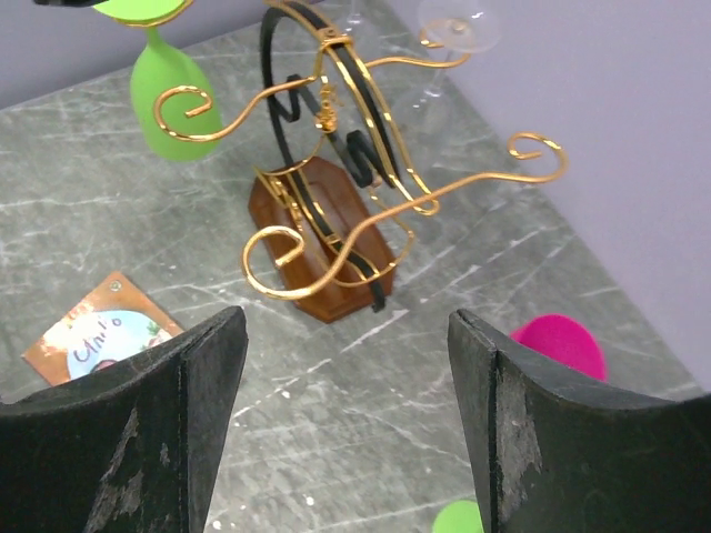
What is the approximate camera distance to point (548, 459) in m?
0.075

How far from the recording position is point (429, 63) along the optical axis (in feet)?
1.142

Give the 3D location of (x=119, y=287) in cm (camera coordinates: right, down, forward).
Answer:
(-28.3, 2.7, 50.2)

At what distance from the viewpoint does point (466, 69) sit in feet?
2.140

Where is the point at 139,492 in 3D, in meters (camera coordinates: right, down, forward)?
(-0.039, 0.040, 0.076)

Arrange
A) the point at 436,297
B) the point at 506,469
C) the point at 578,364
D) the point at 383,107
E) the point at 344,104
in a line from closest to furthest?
the point at 506,469, the point at 383,107, the point at 344,104, the point at 578,364, the point at 436,297

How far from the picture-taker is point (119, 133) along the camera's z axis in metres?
0.582

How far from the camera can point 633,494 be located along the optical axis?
0.189 ft

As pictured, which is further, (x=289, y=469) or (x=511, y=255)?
(x=511, y=255)

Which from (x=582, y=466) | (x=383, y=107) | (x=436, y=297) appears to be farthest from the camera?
(x=436, y=297)

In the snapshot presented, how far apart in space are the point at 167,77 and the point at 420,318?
1.220 ft

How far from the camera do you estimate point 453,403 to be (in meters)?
0.508

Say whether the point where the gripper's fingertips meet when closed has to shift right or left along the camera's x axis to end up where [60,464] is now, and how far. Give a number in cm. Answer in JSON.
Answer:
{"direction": "left", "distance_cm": 3.7}

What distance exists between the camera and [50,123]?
1.886 feet

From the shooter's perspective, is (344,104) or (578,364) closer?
(344,104)

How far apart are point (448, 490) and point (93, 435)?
48.6cm

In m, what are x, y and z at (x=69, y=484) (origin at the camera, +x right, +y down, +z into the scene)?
(-0.041, 0.031, 0.060)

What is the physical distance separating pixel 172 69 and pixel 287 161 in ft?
0.594

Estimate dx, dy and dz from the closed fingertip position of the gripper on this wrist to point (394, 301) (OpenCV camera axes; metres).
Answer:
(0.042, 0.031, 0.395)

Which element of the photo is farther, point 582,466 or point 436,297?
point 436,297

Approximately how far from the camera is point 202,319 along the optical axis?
508mm

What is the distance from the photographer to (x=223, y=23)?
683 mm

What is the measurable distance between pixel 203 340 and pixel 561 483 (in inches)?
3.26

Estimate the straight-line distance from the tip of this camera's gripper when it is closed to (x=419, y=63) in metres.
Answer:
0.271

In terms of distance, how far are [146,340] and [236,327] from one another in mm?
409

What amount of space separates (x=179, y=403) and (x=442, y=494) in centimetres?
45.7

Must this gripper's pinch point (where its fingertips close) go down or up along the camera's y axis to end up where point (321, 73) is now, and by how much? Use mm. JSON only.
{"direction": "up", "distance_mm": 158}
